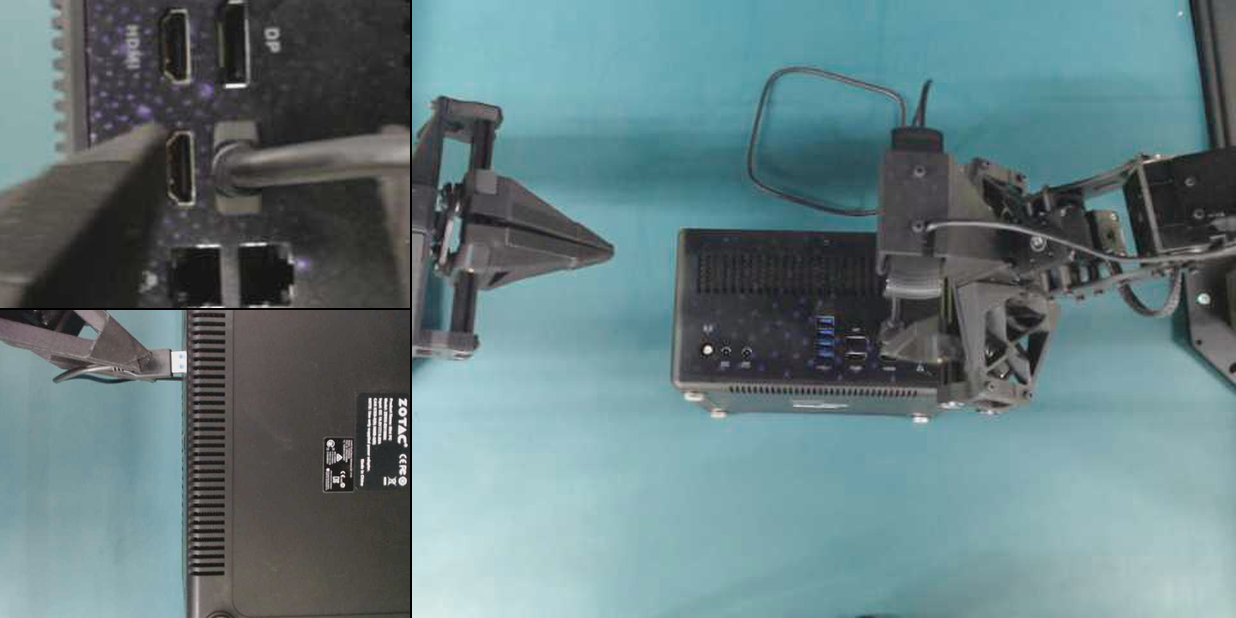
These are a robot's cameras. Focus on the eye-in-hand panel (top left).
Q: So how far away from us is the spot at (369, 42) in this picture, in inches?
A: 7.0 in.
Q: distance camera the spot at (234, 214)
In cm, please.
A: 18.6 cm.
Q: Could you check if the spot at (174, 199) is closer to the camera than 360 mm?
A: Yes.
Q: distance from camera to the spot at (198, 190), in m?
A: 0.188 m.
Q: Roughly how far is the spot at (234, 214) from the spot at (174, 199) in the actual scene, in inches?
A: 0.5 in.
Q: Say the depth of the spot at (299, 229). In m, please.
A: 0.183 m.
